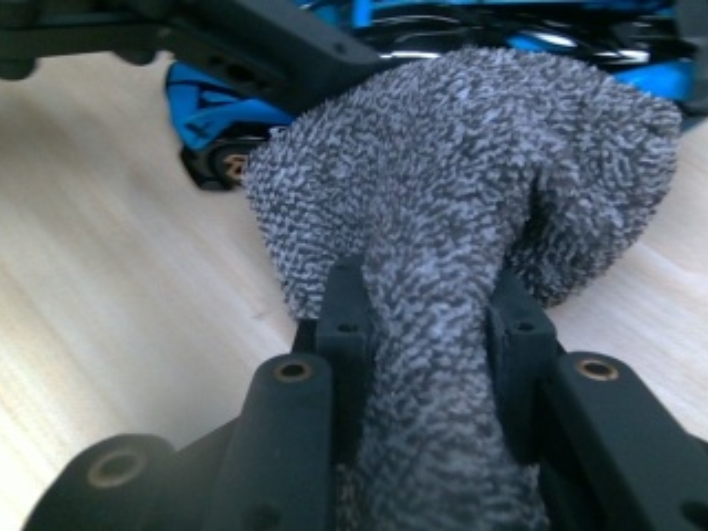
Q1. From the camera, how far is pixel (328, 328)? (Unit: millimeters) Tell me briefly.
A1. In camera coordinates, pixel (328, 328) has a depth of 72 mm.

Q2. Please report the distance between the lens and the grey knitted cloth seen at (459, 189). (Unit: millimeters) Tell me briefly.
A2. The camera is separated from the grey knitted cloth seen at (459, 189) by 71 mm.

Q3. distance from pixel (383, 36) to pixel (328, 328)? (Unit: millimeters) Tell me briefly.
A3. As the crow flies, pixel (383, 36) to pixel (328, 328) is 81 mm.

